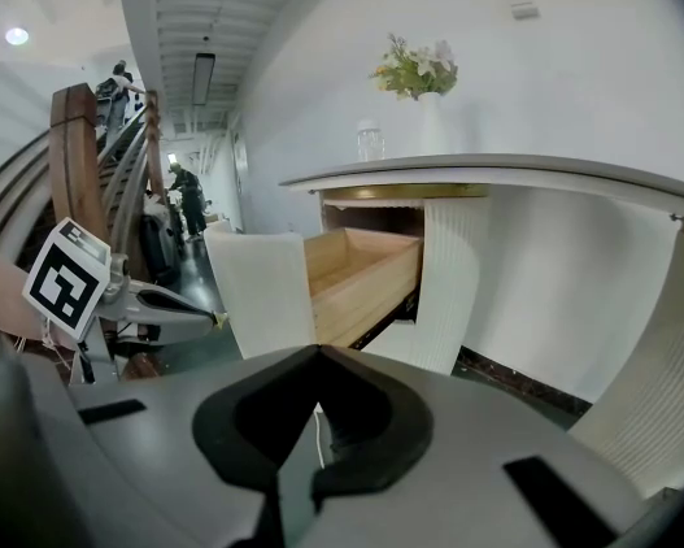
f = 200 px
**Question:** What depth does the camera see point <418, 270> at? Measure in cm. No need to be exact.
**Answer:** I'd estimate 34 centimetres.

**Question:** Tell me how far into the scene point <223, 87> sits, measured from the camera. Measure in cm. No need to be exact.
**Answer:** 186 centimetres or so.

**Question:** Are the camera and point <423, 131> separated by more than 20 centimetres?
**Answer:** Yes.

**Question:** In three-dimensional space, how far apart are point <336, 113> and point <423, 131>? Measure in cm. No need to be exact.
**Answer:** Around 78 centimetres, point to point.

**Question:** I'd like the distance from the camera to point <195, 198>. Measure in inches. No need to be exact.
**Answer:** It's roughly 117 inches from the lens.

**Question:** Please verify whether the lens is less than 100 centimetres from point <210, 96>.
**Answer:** No.

